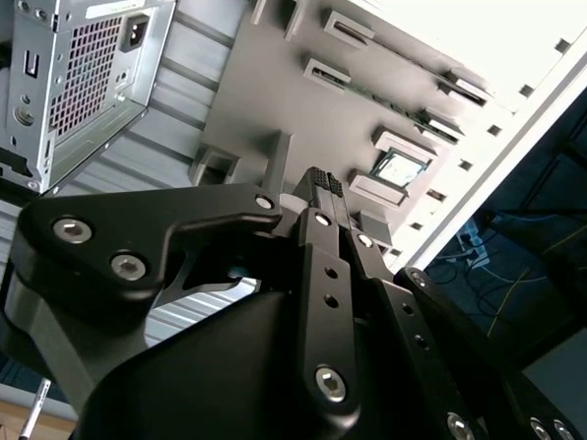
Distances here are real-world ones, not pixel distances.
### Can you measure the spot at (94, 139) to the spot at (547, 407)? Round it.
It comes to 29 centimeters.

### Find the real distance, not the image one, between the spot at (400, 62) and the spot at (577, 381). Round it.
Close to 180 centimeters.

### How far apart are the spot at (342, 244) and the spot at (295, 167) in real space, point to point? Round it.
About 25 centimeters apart.

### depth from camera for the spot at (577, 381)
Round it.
Roughly 154 centimeters.

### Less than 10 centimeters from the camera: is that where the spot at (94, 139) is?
no

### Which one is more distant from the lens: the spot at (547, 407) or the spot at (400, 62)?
the spot at (400, 62)

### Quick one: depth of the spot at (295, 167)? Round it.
It's roughly 37 centimeters from the lens.

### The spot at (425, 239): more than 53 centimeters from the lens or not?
no

